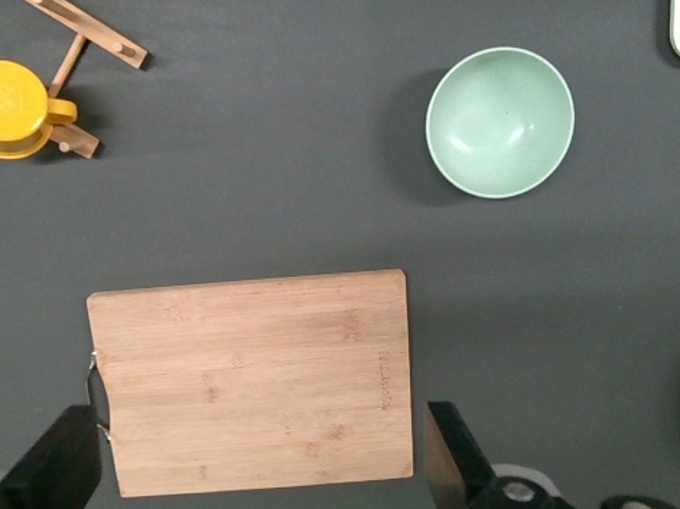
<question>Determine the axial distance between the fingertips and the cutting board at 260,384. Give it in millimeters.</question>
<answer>The remaining forward travel before the fingers are even with the cutting board at 260,384 is 421mm.</answer>
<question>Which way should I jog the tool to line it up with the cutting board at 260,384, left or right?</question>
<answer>With respect to the fingers, the cutting board at 260,384 is located on the left.</answer>
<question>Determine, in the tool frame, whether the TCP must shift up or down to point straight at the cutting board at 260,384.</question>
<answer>In gripper coordinates, the vertical direction toward the cutting board at 260,384 is down.</answer>
